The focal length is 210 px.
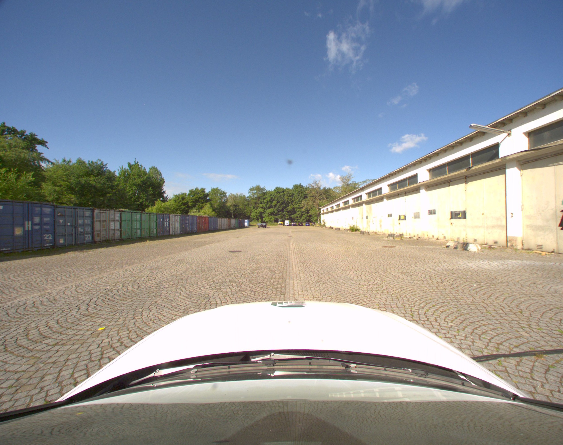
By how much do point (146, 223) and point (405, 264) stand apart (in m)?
22.4

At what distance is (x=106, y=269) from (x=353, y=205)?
30044 mm

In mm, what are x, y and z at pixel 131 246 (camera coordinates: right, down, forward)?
(-9999, 1642, 13691)

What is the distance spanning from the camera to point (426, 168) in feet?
48.1

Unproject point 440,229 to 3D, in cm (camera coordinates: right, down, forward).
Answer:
(1003, 55, 1360)

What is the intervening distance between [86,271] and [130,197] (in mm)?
48311

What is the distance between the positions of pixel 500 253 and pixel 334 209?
3581cm

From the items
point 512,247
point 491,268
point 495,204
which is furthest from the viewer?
point 495,204

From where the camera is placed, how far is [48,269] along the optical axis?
23.5 ft

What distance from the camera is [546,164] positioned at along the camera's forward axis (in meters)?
7.96

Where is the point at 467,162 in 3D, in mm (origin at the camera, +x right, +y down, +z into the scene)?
(9952, -3163, 11528)

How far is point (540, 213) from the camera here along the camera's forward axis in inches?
322

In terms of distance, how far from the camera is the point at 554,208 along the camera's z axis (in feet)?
25.3

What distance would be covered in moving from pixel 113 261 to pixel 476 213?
56.6 feet

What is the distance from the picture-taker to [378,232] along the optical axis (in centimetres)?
2318

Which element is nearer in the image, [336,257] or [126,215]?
[336,257]

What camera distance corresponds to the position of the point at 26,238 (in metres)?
11.0

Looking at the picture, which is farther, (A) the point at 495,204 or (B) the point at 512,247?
(A) the point at 495,204

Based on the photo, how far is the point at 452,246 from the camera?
9434 millimetres

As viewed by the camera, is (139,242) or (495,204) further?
(139,242)

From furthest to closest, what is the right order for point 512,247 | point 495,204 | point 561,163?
point 495,204 → point 512,247 → point 561,163

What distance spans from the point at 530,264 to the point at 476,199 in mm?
6055

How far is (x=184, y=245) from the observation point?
15.0 meters
